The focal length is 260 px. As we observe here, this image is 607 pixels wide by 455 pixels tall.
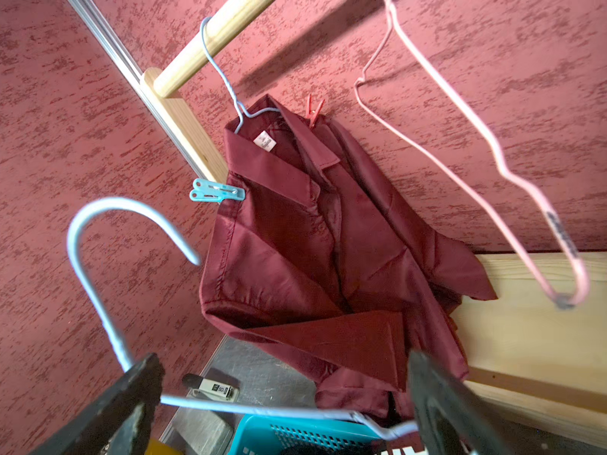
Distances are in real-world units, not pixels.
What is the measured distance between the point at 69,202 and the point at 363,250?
0.641 metres

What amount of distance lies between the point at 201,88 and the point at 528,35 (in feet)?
1.887

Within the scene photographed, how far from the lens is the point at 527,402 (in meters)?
0.342

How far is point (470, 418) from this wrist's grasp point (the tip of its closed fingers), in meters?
0.057

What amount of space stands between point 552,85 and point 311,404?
0.589 meters

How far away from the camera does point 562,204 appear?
0.426 metres

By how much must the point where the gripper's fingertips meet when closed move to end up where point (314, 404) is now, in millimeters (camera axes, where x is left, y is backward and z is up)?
(-26, -406, -268)

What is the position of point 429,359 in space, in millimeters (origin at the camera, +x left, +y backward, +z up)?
(-43, -92, -42)

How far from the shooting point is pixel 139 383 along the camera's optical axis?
77 millimetres

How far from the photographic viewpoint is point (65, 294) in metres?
0.520

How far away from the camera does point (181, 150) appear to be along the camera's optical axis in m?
0.735

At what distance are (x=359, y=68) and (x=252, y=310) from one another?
378mm

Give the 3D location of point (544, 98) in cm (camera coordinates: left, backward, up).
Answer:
(-30.5, -35.0, 15.5)

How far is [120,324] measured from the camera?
0.601 meters

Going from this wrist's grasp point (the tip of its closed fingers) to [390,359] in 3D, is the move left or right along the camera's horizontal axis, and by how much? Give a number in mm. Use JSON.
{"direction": "right", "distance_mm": 116}

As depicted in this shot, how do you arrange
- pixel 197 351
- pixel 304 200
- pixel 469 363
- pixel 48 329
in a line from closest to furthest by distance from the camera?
pixel 304 200, pixel 469 363, pixel 48 329, pixel 197 351

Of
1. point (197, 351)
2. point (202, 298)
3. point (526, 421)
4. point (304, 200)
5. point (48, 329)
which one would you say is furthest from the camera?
point (197, 351)

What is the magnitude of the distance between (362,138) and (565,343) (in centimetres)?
41.9

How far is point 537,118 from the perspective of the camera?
0.366 meters

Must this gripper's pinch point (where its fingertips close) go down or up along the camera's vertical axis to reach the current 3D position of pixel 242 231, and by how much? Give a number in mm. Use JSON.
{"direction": "up", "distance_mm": 45}

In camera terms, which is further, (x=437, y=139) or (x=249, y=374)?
(x=249, y=374)

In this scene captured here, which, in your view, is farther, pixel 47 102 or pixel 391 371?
pixel 47 102

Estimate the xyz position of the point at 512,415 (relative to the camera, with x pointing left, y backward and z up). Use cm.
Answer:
(-27.0, -36.2, -22.8)

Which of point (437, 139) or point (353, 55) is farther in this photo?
point (437, 139)

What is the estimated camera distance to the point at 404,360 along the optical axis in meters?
0.354

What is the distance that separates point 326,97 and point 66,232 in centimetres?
61.6

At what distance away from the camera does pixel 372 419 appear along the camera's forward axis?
0.360 m
